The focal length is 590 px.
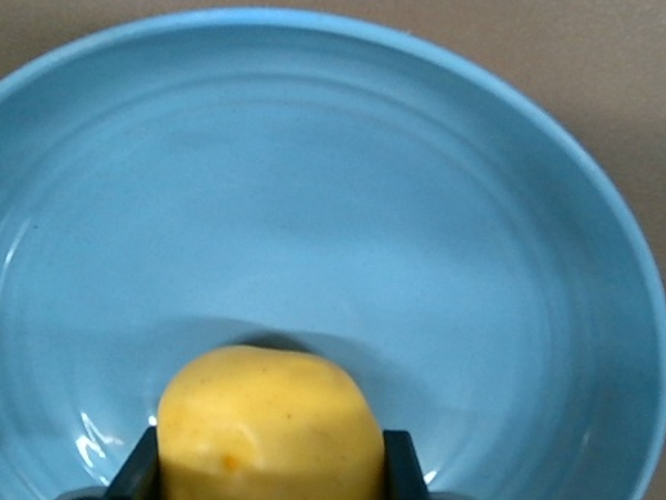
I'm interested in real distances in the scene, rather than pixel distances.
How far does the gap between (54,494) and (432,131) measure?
0.488 ft

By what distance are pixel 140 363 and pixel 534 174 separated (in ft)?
0.37

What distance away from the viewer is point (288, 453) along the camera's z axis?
0.13m

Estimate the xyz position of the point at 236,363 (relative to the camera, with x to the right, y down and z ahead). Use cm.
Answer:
(-2.3, 2.7, 14.2)

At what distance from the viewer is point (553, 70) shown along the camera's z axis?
0.14 metres

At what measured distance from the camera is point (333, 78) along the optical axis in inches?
5.06

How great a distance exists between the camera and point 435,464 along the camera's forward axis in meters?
0.17

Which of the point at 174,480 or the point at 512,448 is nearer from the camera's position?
the point at 174,480

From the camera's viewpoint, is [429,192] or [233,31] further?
[429,192]

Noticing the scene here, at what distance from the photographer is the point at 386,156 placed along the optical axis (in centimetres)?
13.8

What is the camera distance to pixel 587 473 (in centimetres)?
15.6

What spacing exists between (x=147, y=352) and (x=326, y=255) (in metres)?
0.06

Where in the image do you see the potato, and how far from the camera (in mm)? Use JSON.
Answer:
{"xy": [273, 479], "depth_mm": 127}

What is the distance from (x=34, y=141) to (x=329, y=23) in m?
0.07

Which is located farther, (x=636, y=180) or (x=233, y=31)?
(x=636, y=180)

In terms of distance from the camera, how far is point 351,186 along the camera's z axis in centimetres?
14.2

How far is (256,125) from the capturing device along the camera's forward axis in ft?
0.44

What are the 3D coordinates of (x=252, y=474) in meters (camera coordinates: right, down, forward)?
(-0.017, 0.049, 0.127)
